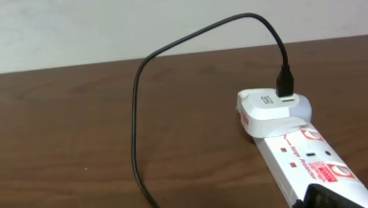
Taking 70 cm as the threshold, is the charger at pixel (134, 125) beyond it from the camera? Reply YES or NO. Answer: NO
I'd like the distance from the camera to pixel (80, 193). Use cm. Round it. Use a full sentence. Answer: The image puts pixel (80, 193) at a depth of 31 cm.
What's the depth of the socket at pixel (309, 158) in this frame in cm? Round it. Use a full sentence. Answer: The socket at pixel (309, 158) has a depth from the camera of 32 cm.
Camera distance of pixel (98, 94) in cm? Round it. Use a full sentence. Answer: Pixel (98, 94) lies at roughly 49 cm from the camera.
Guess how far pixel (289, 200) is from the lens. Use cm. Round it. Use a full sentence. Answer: The depth of pixel (289, 200) is 30 cm.
